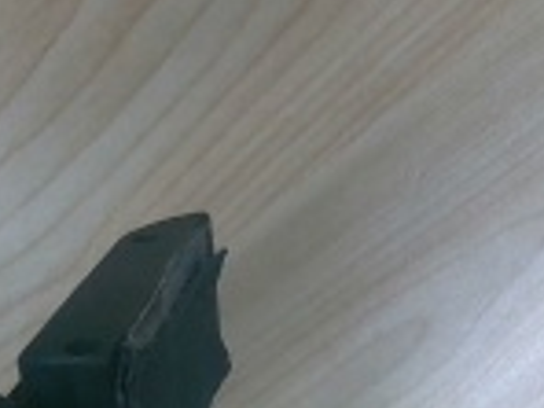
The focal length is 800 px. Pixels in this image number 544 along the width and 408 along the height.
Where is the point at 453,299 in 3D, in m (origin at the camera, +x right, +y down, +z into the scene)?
(0.047, 0.025, 0.201)

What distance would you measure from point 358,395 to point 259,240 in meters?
0.047

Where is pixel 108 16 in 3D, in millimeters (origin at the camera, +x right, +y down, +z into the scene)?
(-39, -45, 210)

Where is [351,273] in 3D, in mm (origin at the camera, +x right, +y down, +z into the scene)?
(20, 18, 202)

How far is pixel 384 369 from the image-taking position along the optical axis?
199 mm

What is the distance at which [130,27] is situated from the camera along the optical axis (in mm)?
210

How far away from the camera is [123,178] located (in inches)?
8.09

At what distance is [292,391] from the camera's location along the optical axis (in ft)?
0.654

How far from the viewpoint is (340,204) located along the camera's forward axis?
20.4 cm

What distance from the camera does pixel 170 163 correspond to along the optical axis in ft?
0.675

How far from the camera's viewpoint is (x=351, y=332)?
7.90 inches

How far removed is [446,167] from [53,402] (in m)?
0.146

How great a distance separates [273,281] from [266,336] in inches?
0.55

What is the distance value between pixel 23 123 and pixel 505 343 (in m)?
0.132

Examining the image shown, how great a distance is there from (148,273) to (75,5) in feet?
0.434

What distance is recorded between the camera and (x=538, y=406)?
0.198 m

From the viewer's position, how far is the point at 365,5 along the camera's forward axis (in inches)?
8.25
